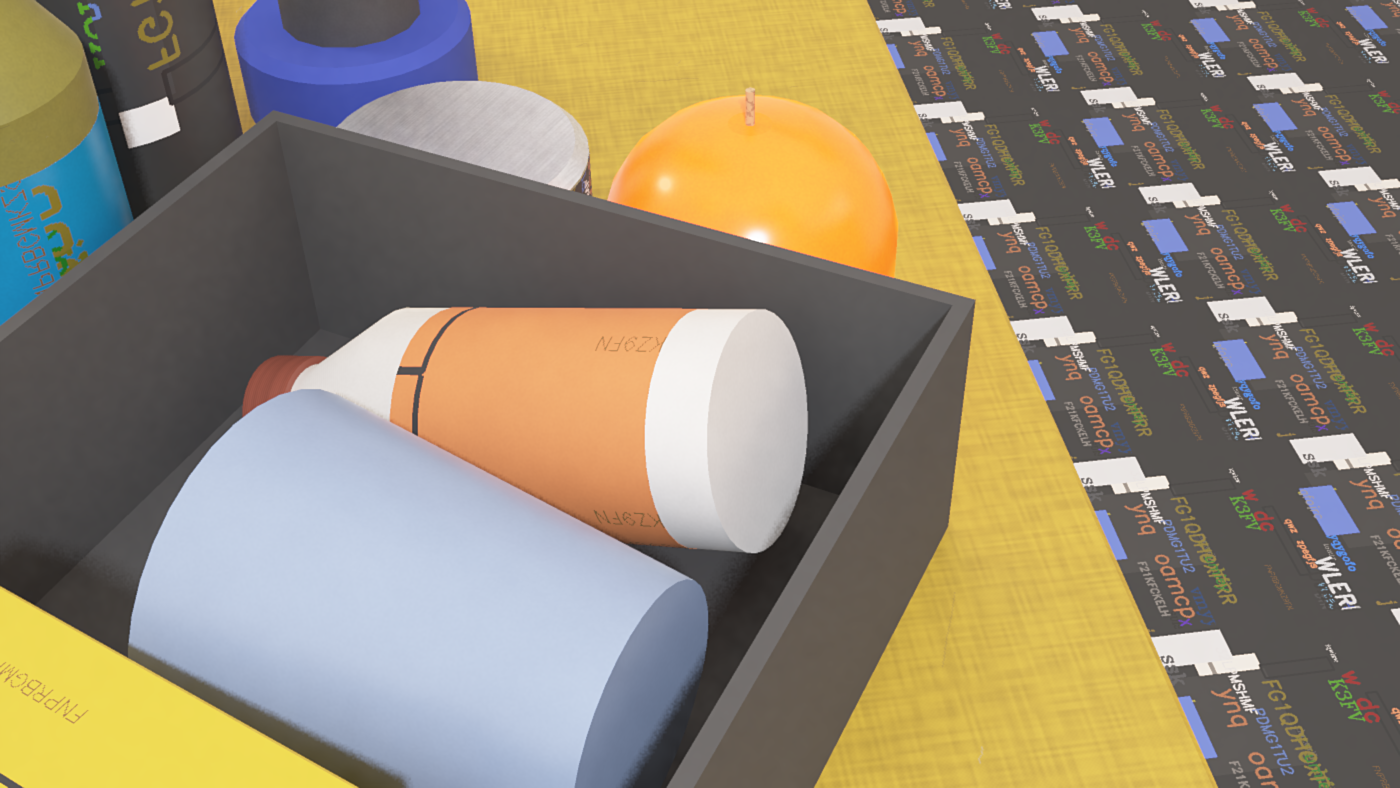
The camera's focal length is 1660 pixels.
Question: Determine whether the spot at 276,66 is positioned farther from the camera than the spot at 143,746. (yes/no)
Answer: yes

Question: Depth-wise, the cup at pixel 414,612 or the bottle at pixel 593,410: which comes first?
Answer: the cup

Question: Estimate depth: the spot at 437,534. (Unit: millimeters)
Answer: 321 millimetres

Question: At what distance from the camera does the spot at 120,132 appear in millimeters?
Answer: 469 millimetres

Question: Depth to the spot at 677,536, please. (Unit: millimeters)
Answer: 373 millimetres

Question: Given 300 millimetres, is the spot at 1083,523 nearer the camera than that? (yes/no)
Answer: no

